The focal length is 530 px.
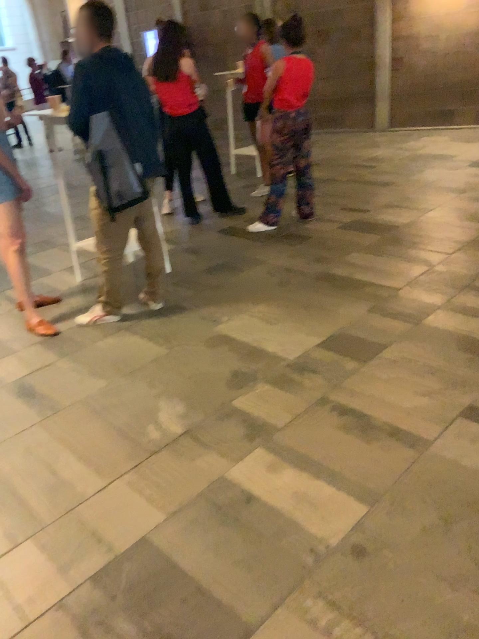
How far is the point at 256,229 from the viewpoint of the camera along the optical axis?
4.47 metres

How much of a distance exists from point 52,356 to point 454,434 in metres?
2.10

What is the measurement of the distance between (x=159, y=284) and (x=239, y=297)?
0.56 meters

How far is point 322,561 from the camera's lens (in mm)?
1593

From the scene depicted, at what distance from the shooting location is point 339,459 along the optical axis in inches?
78.2

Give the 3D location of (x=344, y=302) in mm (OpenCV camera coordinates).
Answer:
(635, -63, 3188)

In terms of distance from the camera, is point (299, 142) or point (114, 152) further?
point (299, 142)

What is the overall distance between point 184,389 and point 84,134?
1476 mm

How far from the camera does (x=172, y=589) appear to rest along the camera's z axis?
61.6 inches

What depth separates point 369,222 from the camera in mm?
4418

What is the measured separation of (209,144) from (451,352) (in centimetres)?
312

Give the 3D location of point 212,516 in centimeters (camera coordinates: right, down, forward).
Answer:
(-9, 69, 180)

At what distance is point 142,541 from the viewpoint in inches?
68.3

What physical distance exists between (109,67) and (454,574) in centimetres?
271

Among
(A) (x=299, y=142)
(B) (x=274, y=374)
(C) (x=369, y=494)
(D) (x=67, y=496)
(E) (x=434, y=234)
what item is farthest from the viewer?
(A) (x=299, y=142)

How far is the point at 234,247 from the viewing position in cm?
427

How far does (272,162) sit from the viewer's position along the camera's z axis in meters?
4.48

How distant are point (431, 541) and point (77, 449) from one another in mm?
1391

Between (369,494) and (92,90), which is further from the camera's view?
(92,90)

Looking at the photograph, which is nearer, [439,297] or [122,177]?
[122,177]

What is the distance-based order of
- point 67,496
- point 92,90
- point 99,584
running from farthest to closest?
1. point 92,90
2. point 67,496
3. point 99,584

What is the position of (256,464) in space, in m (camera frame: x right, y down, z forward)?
(0.07, 0.57, 2.01)

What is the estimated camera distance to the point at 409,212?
14.8 ft
